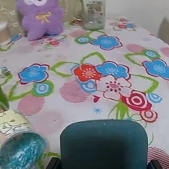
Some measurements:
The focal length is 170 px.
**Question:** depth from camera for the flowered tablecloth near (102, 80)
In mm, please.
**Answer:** About 338 mm.

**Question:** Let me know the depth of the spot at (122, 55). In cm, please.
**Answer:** About 40.6 cm.

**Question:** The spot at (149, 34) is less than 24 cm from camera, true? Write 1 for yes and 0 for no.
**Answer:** 0

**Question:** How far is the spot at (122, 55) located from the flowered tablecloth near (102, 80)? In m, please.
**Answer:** About 0.110 m.

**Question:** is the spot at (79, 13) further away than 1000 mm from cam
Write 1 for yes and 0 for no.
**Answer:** 0

